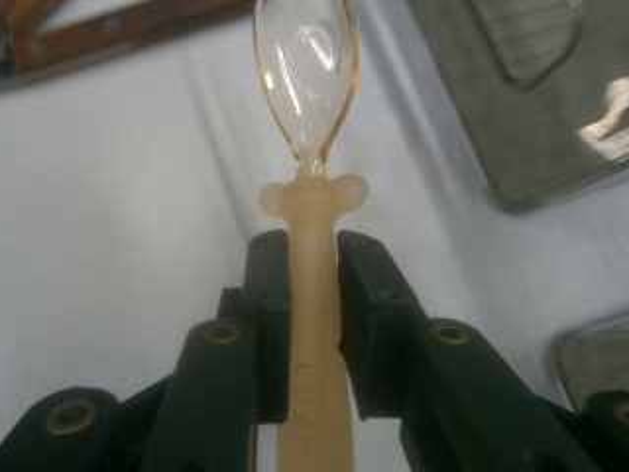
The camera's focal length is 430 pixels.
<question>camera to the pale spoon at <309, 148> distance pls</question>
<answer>0.095 m.</answer>
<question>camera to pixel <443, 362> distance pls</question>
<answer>0.064 m.</answer>
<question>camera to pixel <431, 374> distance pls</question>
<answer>0.063 m.</answer>
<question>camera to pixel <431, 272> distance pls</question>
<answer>0.159 m.</answer>
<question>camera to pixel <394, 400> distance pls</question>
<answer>0.074 m.</answer>
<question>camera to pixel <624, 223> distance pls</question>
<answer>0.178 m.</answer>
